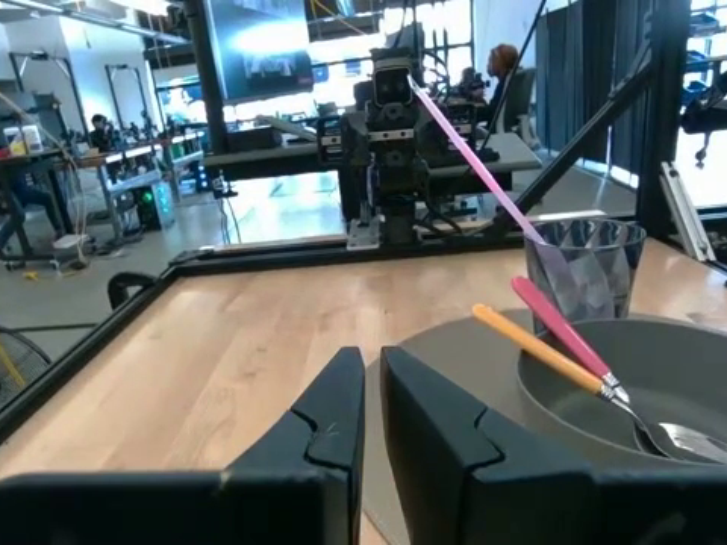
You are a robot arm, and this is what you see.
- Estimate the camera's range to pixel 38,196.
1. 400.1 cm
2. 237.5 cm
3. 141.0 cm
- 1
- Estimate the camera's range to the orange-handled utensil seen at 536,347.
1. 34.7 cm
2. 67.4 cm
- 1
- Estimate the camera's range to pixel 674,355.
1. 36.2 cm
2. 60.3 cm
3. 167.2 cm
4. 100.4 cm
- 1
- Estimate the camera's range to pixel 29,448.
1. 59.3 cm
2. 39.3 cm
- 2
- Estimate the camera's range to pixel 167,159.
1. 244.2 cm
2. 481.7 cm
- 2
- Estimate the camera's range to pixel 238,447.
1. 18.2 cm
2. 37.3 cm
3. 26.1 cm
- 2
